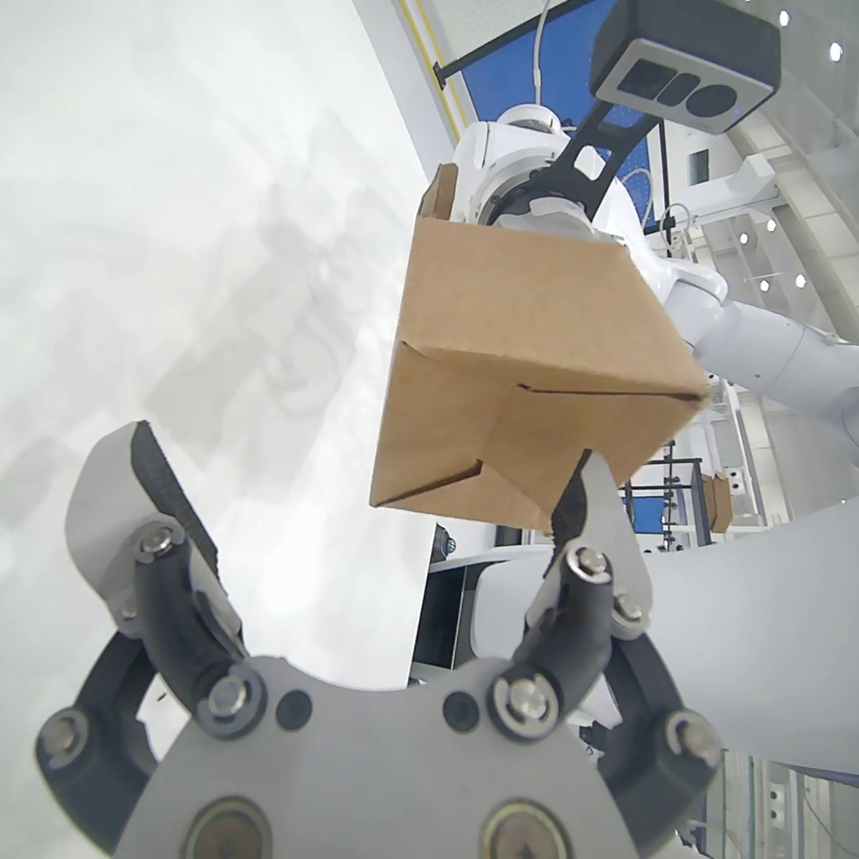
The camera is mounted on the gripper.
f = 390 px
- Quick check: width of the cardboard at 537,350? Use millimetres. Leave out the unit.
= 79
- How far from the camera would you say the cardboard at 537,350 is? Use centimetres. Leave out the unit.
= 9.8
